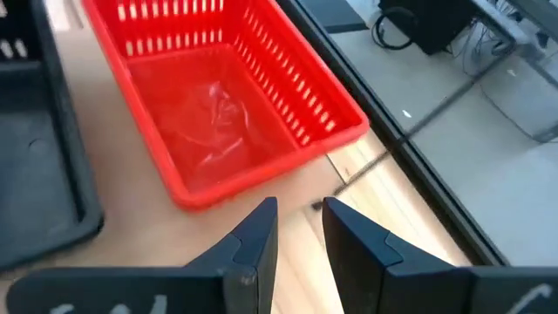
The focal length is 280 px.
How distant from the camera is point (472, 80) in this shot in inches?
81.58

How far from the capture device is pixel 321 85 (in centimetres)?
19.8

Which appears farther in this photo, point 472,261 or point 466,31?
point 466,31

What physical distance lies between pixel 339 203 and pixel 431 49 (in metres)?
2.385

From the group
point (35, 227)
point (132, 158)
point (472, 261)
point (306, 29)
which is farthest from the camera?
point (306, 29)

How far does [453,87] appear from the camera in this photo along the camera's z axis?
6.427 feet

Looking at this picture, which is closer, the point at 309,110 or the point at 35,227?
the point at 35,227

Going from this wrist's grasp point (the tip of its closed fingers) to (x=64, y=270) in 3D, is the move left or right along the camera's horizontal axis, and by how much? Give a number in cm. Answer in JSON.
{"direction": "left", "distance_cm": 3.7}

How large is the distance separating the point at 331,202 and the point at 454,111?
2137mm

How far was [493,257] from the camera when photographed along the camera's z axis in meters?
0.259

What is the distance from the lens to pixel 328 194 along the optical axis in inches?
8.24

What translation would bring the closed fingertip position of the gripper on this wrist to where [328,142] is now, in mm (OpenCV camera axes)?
(19, -28, 58)

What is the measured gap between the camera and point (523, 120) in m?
2.026

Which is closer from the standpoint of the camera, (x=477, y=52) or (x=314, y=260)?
(x=314, y=260)

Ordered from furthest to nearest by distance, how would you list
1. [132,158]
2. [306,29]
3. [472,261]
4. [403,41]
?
[403,41]
[306,29]
[472,261]
[132,158]

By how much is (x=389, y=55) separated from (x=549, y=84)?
164.7 cm

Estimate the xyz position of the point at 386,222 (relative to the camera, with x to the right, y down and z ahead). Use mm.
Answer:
(103, 61, 266)

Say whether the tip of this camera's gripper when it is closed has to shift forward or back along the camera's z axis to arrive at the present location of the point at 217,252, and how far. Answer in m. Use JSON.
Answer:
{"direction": "back", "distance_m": 0.045}

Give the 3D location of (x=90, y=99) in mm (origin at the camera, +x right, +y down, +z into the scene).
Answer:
(-130, -40, 195)

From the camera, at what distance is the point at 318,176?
214 mm

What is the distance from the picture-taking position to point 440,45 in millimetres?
2011

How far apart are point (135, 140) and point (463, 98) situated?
2313 millimetres

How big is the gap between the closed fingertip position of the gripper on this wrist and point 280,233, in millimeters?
129

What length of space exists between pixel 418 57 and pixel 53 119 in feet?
7.505

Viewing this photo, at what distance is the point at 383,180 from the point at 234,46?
7.77 inches

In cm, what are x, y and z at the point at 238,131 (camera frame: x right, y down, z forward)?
(-3.1, -2.1, 22.5)

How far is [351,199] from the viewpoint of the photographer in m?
0.268
